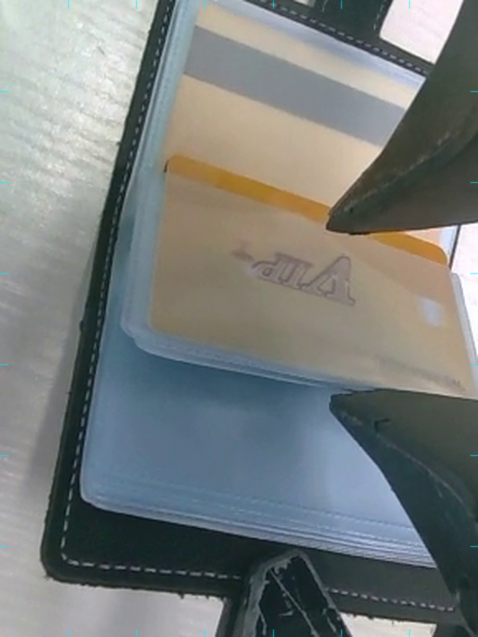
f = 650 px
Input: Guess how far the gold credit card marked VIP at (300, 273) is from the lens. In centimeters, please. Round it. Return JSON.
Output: {"result_cm": 16}
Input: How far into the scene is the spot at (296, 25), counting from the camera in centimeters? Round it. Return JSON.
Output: {"result_cm": 18}
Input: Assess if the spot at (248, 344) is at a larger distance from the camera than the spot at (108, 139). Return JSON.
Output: {"result": false}
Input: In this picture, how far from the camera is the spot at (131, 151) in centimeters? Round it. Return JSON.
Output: {"result_cm": 16}
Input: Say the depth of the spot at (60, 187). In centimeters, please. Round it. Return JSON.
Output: {"result_cm": 16}
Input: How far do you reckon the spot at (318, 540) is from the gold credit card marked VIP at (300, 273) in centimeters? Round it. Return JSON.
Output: {"result_cm": 6}
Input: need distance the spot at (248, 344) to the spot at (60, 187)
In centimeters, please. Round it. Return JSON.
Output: {"result_cm": 6}
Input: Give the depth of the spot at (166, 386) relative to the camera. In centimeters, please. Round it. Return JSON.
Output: {"result_cm": 15}
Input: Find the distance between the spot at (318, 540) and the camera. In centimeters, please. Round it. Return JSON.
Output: {"result_cm": 14}
